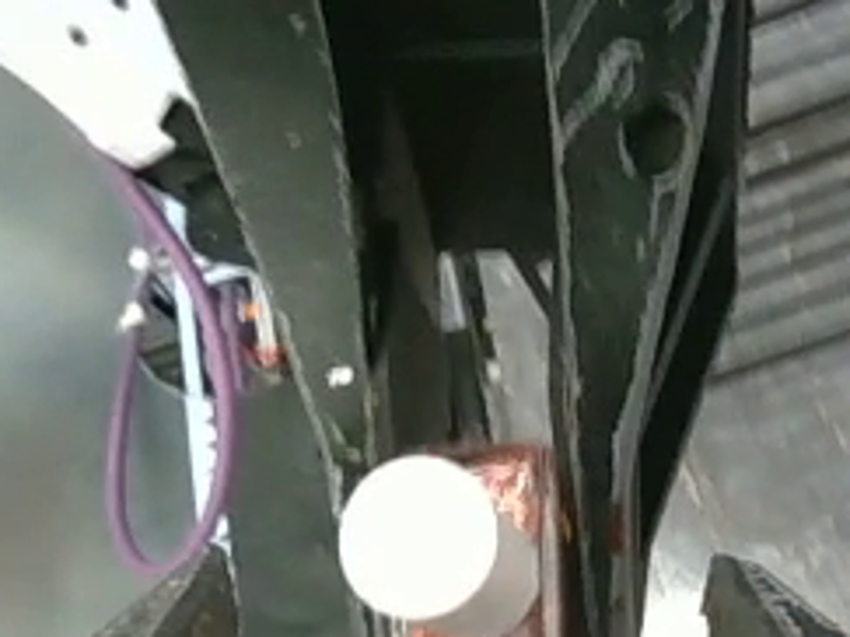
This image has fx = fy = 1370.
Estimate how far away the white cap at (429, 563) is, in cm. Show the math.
True size ~ 1.5 cm
Edges: (382, 611), (491, 502)
Size in pixels = sqrt((491 - 382)**2 + (611 - 502)**2) = 154 px
Depth = focal length * true size / size in pixels = 1370 * 1.5 / 154 = 13.3 cm
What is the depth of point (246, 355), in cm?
59.3
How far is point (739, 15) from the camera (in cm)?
15.7
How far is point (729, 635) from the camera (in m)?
0.137
